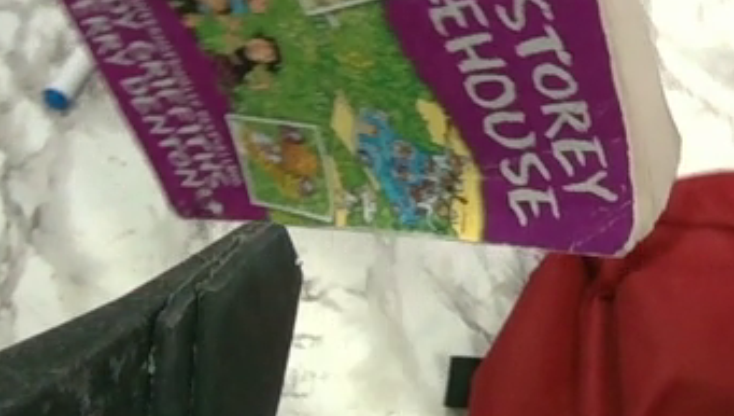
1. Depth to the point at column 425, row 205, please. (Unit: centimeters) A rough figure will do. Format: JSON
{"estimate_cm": 31}
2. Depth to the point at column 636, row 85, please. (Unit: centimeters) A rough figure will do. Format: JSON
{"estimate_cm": 26}
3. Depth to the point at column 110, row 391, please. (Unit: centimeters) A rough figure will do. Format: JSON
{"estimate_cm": 10}
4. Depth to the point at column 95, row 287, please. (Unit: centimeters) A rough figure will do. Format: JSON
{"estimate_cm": 55}
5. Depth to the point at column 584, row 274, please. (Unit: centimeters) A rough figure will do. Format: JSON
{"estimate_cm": 49}
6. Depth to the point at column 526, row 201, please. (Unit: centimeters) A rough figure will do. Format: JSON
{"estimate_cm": 29}
